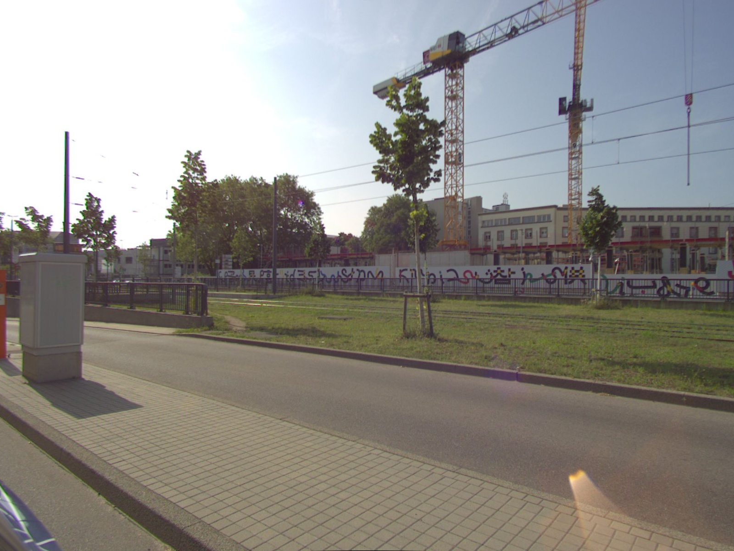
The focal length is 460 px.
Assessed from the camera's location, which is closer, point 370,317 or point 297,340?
point 297,340

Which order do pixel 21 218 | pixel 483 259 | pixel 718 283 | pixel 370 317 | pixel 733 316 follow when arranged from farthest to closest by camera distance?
pixel 483 259, pixel 718 283, pixel 21 218, pixel 733 316, pixel 370 317

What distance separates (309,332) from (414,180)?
4548mm

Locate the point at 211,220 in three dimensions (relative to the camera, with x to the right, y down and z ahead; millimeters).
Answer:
(-5822, -1993, 17163)

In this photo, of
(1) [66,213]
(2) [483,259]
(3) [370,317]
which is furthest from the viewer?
(2) [483,259]

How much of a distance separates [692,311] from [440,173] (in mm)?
16219

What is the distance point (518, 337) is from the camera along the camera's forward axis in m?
10.6

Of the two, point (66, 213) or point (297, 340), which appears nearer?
point (297, 340)

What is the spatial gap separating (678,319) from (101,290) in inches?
1068

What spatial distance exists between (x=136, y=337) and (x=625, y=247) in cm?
4134

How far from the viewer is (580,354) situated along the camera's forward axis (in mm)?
7983

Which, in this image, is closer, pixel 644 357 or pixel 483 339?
pixel 644 357

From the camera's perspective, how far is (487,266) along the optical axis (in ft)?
145

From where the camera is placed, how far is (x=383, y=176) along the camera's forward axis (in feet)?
35.5

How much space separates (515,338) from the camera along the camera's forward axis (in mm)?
10506

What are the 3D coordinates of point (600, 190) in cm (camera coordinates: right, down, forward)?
(1139, -400, 2219)

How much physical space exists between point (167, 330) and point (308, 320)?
14.1 feet

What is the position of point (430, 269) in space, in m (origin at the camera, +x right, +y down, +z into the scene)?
(6.74, -0.61, 48.45)

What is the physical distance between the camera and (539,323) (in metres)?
14.5

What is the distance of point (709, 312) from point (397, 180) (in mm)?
17085

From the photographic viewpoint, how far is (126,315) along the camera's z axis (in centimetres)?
1756

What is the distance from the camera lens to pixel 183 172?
54.9 ft

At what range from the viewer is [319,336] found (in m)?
10.6
